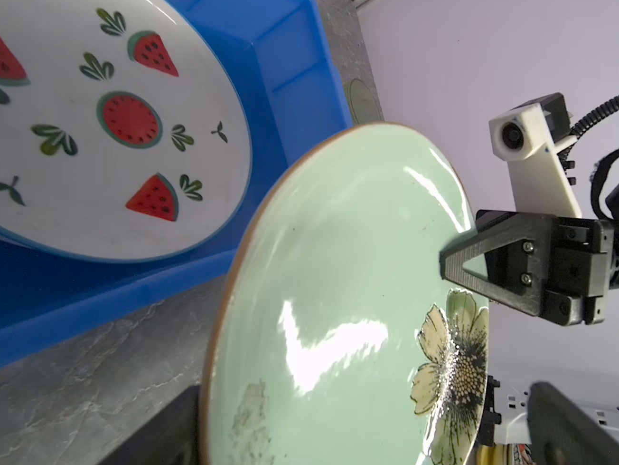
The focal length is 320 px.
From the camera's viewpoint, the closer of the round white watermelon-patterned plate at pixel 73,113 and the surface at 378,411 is the surface at 378,411.
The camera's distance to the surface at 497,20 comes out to 58cm.
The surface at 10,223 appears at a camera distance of 19cm.
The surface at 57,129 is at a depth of 22cm.
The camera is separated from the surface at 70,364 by 23cm.
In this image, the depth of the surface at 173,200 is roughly 26cm.
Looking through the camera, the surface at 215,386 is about 9cm away.
